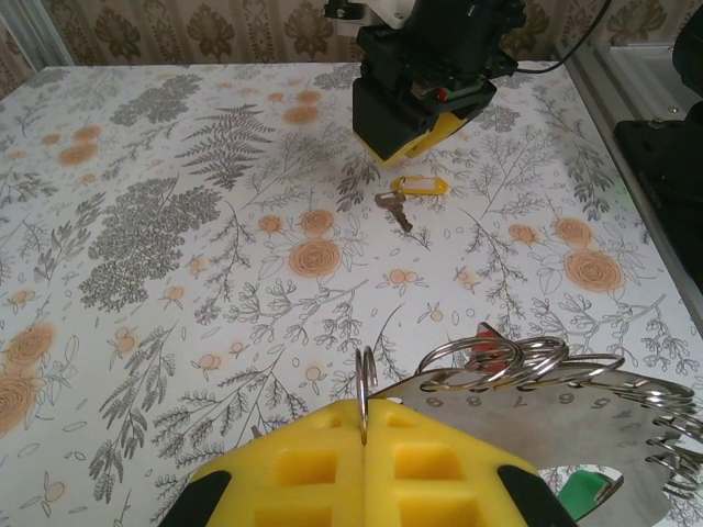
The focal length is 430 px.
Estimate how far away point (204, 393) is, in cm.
25.8
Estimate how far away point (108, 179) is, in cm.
41.3
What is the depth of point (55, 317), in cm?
30.3
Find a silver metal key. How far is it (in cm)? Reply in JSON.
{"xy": [391, 202], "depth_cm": 36.7}
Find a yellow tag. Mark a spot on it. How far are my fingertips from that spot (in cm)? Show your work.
Where the fingertips would meet: pixel (363, 420), depth: about 9.4 cm
Yellow tag: pixel (413, 186), depth: about 37.7 cm
Ahead = object depth - fingertip depth = 37.7 - 9.4 = 28.3 cm
Right of the fingertips: about 4.9 cm
Down from the fingertips: about -10.3 cm
Straight-line distance = sqrt(ahead^2 + right^2 + down^2) = sqrt(28.3^2 + 4.9^2 + (-10.3)^2) = 30.5 cm
